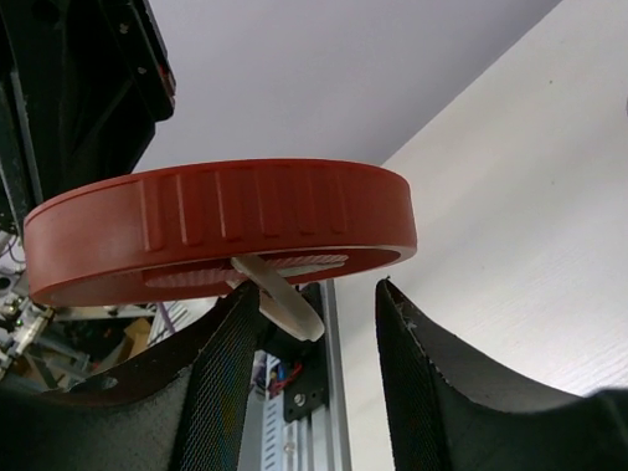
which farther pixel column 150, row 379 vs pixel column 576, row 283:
pixel column 576, row 283
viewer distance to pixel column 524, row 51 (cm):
61.5
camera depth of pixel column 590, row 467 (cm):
3.6
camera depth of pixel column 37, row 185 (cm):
15.3
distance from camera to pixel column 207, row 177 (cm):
10.9
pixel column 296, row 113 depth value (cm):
77.2
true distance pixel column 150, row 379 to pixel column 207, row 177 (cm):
4.8
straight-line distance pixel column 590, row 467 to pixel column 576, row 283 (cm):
40.2
